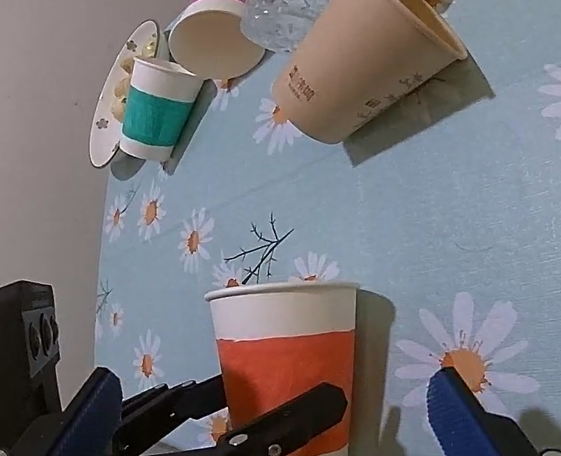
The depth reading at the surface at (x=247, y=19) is 25.0 centimeters.
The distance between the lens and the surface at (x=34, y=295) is 15.7 centimeters.
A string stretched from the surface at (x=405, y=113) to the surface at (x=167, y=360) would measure 27.9 centimeters.
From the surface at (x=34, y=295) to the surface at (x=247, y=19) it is 20.3 centimeters.
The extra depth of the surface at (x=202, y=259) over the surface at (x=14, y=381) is 21.9 centimeters.
